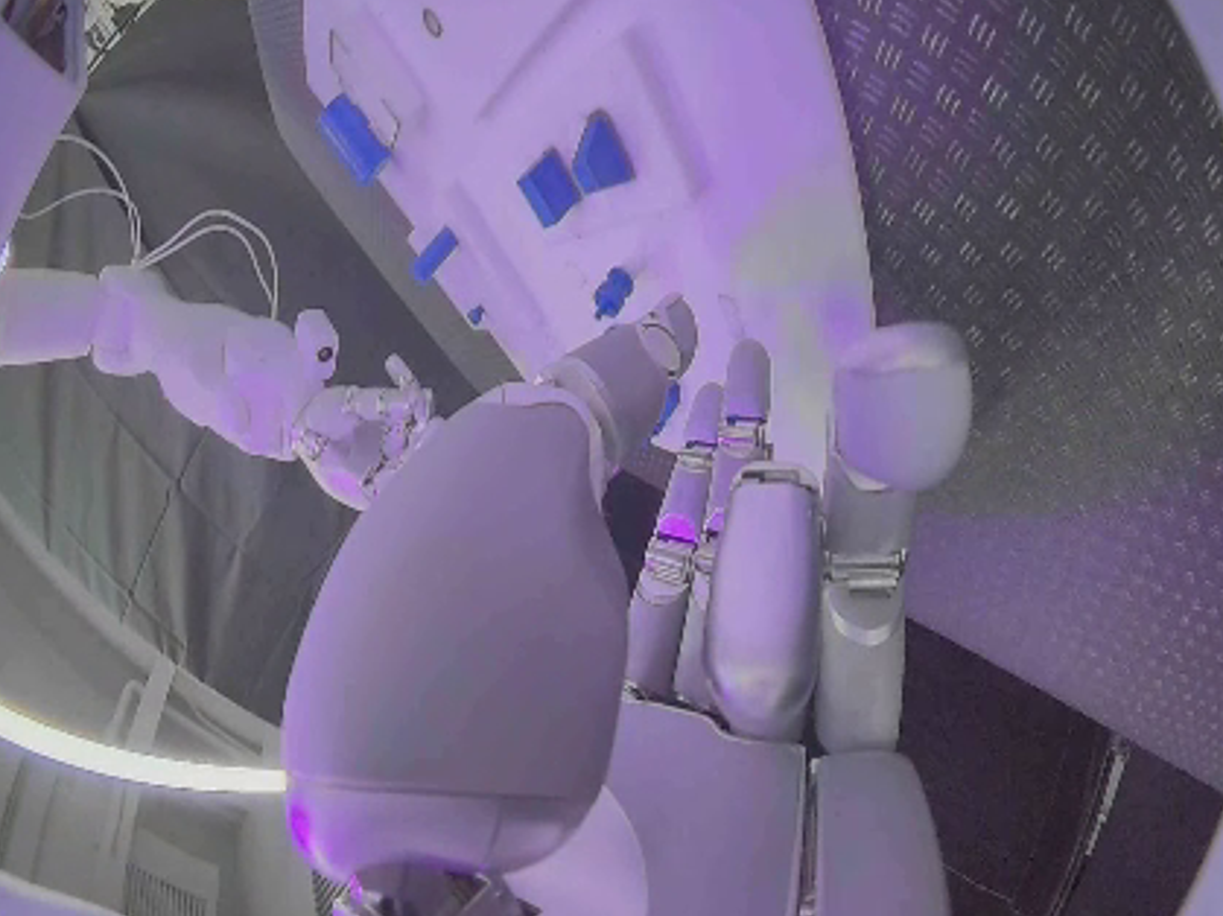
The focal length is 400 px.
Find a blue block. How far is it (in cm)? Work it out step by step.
Pixel: (547, 188)
Edge pixels: (536, 163), (562, 215)
Size in pixels = sqrt((562 - 536)^2 + (215 - 163)^2) = 58 px
Real size: about 2.1 cm
Depth = focal length * real size / size in pixels = 400 * 2.1 / 58 = 14.5 cm
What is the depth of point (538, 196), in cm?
14.9
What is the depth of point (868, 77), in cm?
7.1
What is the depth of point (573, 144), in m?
0.140
